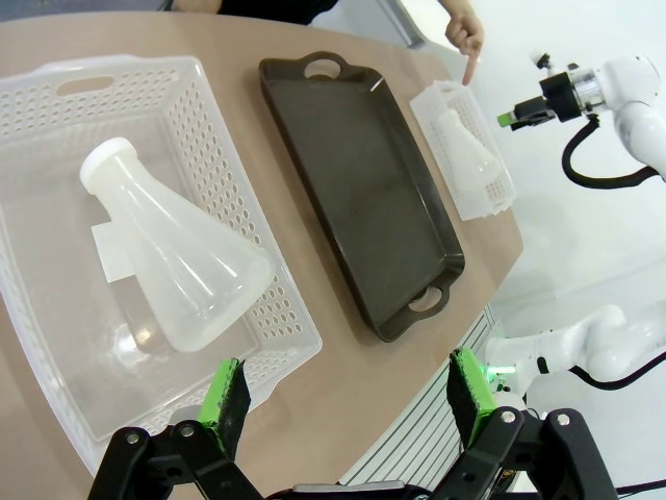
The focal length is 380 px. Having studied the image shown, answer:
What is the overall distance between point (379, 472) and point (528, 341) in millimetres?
566

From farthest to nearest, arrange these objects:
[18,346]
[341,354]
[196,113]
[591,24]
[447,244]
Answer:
[591,24] → [447,244] → [341,354] → [196,113] → [18,346]

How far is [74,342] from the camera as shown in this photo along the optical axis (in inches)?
9.48

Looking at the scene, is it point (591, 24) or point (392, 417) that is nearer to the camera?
point (392, 417)

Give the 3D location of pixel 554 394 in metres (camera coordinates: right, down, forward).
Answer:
(1.144, 0.716, 1.621)

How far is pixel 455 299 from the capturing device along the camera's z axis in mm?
638

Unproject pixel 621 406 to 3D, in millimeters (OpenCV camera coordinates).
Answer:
(1461, 764, 1389)

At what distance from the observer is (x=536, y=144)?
1.488 metres

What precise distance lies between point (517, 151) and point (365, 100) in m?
1.260

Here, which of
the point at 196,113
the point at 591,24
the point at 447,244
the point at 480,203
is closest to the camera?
the point at 196,113

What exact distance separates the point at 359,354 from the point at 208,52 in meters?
0.418

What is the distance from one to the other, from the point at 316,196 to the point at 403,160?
25.2 centimetres

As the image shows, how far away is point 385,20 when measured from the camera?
1658 millimetres

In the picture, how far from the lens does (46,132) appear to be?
0.822ft

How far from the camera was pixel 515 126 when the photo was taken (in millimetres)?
628

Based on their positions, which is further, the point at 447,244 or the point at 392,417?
the point at 447,244

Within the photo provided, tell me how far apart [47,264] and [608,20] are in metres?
1.889

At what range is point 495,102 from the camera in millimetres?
1521

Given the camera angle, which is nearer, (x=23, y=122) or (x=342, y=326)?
(x=23, y=122)

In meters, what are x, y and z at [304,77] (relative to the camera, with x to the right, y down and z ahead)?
(-0.041, -0.256, 0.501)

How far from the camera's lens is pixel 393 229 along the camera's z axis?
55.6 cm

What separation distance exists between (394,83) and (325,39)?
18.9cm

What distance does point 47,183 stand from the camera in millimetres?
249
